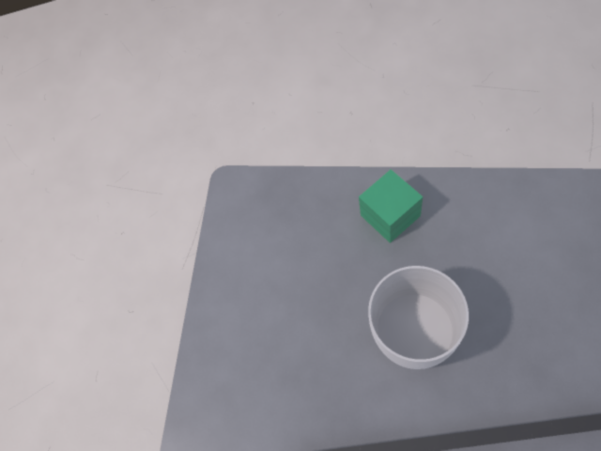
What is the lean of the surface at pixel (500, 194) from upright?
Around 90°
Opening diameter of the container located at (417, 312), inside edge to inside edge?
Around 5.4 cm
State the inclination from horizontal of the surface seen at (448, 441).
Around 0°
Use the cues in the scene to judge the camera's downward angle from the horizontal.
Around 64°
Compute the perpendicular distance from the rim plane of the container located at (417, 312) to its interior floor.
Around 4.3 cm
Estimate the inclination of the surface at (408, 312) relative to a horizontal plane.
Around 0°
